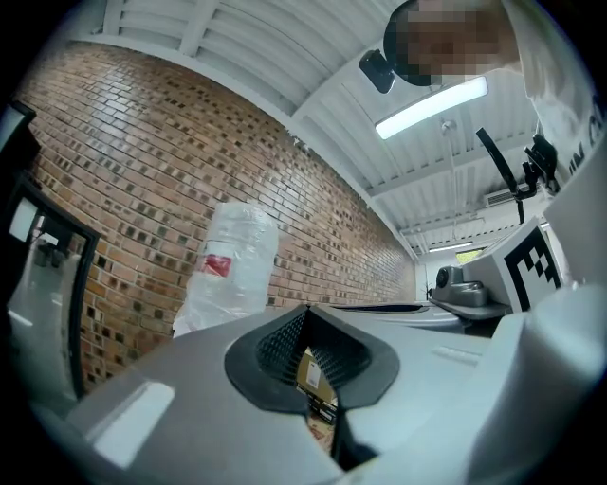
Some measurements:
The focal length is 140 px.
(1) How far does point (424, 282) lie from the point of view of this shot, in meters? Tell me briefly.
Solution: Point (424, 282) is at a depth of 3.54 m.
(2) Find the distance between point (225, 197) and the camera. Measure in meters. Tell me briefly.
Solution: Point (225, 197) appears at a camera distance of 0.72 m.
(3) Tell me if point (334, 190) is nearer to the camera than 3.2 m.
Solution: yes
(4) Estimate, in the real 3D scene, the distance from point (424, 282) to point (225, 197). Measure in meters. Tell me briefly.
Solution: The Euclidean distance from point (424, 282) to point (225, 197) measures 5.21 m.
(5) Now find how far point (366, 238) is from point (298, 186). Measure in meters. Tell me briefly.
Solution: Measured in 3D, the distance from point (298, 186) to point (366, 238) is 1.14 m.
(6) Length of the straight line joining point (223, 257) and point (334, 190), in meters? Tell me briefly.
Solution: Straight-line distance, point (223, 257) to point (334, 190): 1.36 m.
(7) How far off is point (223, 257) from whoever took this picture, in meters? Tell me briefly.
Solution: From the lens, point (223, 257) is about 0.35 m away.
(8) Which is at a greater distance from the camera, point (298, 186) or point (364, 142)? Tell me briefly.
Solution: From the camera's viewpoint, the farther of point (298, 186) and point (364, 142) is point (364, 142).
